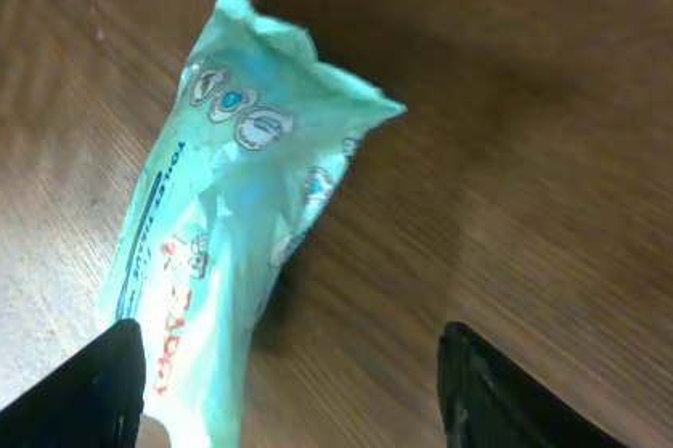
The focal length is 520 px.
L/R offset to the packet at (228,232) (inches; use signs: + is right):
-0.5
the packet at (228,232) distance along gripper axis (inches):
1.3
